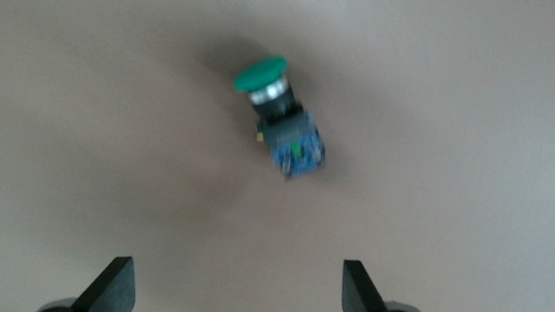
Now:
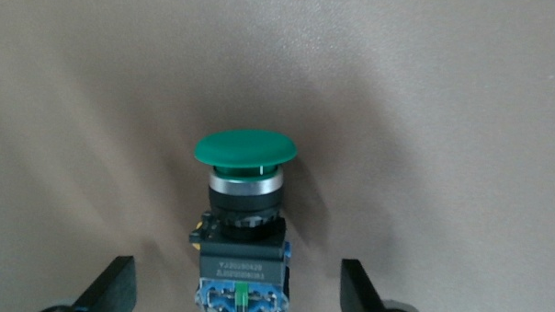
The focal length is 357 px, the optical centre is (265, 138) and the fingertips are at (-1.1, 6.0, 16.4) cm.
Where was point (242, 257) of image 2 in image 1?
[285, 128]
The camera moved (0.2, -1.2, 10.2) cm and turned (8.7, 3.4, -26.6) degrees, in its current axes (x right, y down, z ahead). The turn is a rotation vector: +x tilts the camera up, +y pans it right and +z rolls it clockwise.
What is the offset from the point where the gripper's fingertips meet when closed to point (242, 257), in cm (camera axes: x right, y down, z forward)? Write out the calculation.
Same point in image 1: (285, 128)
Lens distortion: small
Corrected for the turn = (285, 128) rotated by (-8.7, -3.4, 26.6) degrees = (255, 186)
Shift in y = 186 − 257 = -71 px
Pixels from centre = 186 − 138 = 48 px
Depth = (focal length × move down − pixels from centre × move ahead) ÷ shift = (357 × (-1.2) − 48 × 10.2) ÷ (-71) = (-428.4 − 489.6) ÷ (-71) = -918 ÷ (-71) = 12.9 cm
Right of the camera = (x − centre x) × depth ÷ focal length = (242 − 265) × 12.9 ÷ 357 = -0.8 cm
Down from the camera = (y − centre y) × depth ÷ focal length = (257 − 138) × 12.9 ÷ 357 = 4.3 cm
Offset = (right, down, depth) − fingertips = (-0.8, 4.3, 12.9) − (-1.1, 6.0, 16.4) = (0.3, -1.7, -3.5) cm
Between the fingers? no
